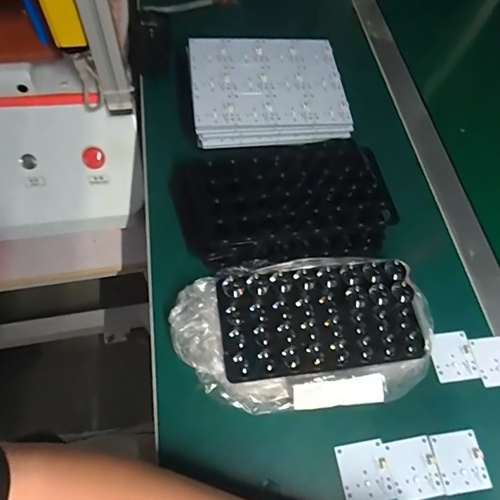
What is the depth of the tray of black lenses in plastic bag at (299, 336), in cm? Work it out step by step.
Edge pixels: (173, 347), (432, 322)
Physical size ≈ 25.1 cm
Size in the image = √((432 - 173)² + (347 - 322)²) = 260 px
Focal length ≈ 400 px
Distance = focal length · physical size / size in the image = 400 · 25.1 / 260 = 38.6 cm
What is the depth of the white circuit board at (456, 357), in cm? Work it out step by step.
Edge pixels: (446, 332), (459, 381)
Physical size ≈ 5.2 cm
Size in the image = √((459 - 446)² + (381 - 332)²) = 51 px
Distance = focal length · physical size / size in the image = 400 · 5.2 / 51 = 40.8 cm
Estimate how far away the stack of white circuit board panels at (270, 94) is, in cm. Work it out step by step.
Edge pixels: (191, 94), (345, 94)
Physical size ≈ 18.6 cm
Size in the image = 345 - 191 = 154 px
Distance = focal length · physical size / size in the image = 400 · 18.6 / 154 = 48.3 cm
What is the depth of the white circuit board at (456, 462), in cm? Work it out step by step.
Edge pixels: (451, 432), (470, 492)
Physical size ≈ 5.7 cm
Size in the image = √((470 - 451)² + (492 - 432)²) = 63 px
Distance = focal length · physical size / size in the image = 400 · 5.7 / 63 = 36.2 cm
